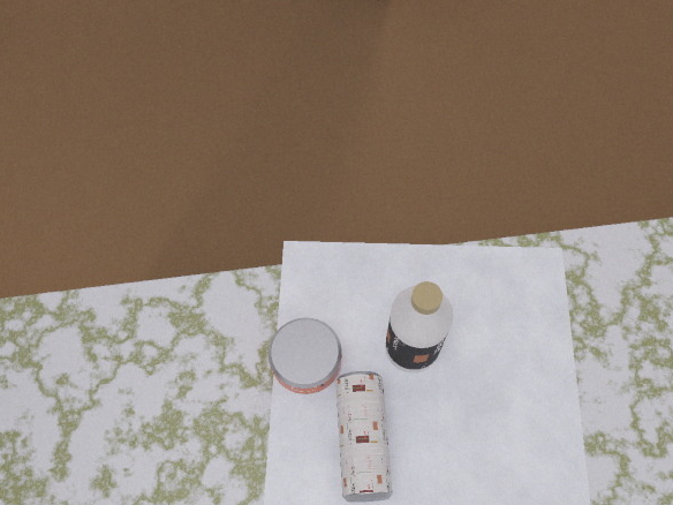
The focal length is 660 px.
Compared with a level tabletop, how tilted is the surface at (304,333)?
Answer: 0 degrees.
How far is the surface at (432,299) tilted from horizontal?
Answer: 1 degree.
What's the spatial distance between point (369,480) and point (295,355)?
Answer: 16 cm.
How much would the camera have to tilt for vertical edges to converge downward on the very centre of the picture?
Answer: 26 degrees.
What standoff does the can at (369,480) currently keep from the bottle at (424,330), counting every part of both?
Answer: 3 cm.
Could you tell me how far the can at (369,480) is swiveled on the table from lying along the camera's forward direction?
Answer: 2 degrees.
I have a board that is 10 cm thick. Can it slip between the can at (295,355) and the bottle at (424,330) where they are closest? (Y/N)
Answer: N.
